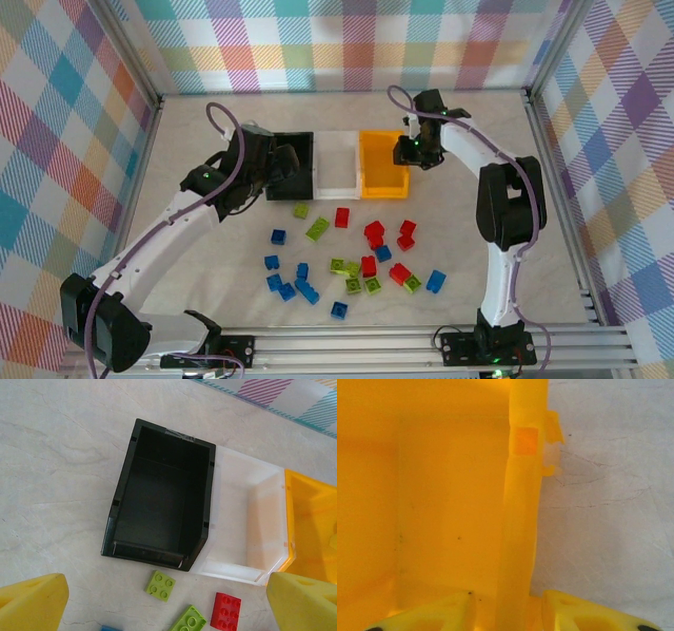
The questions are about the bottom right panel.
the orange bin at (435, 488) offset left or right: left 5 cm
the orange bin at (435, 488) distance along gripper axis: 8 cm
